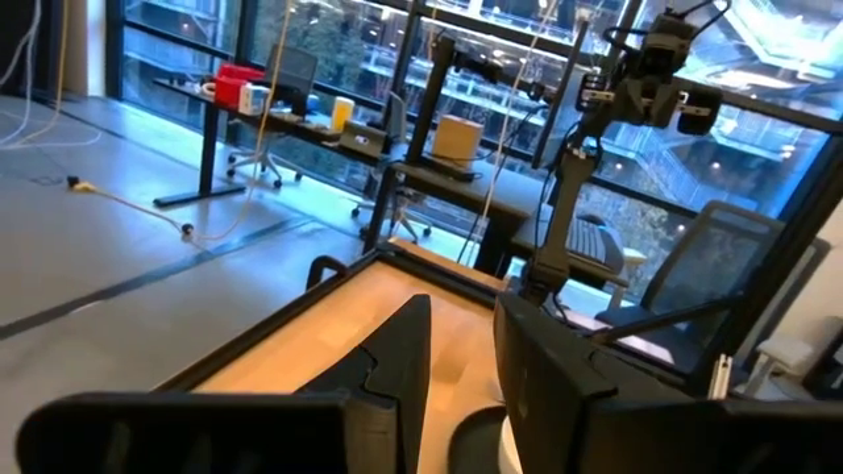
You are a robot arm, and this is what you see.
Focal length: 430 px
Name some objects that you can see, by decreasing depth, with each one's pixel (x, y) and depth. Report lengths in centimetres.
1. black office chair: [298, 67]; 325.7 cm
2. red box: [228, 70]; 236.3 cm
3. red box: [227, 90]; 224.6 cm
4. yellow cup: [343, 111]; 222.8 cm
5. black office chair: [718, 253]; 165.8 cm
6. black desk: [515, 198]; 133.2 cm
7. black round object: [711, 99]; 57.9 cm
8. black round object: [474, 444]; 55.7 cm

